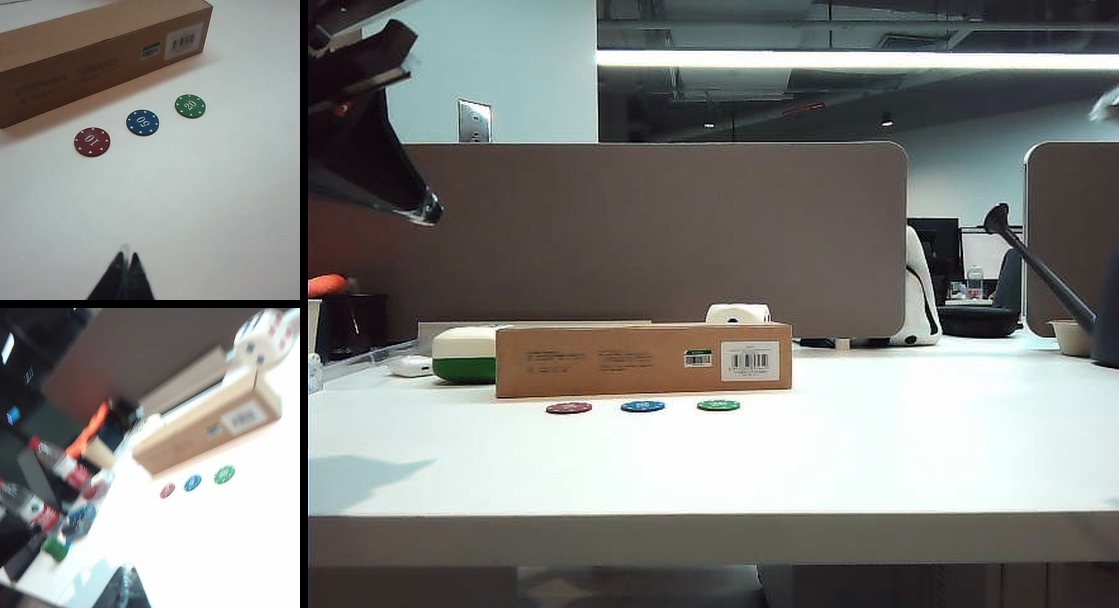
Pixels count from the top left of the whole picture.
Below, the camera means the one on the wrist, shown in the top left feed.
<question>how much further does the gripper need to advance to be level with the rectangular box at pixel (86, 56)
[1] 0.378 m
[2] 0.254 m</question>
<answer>[2]</answer>
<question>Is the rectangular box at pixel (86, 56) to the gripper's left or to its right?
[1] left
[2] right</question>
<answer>[1]</answer>
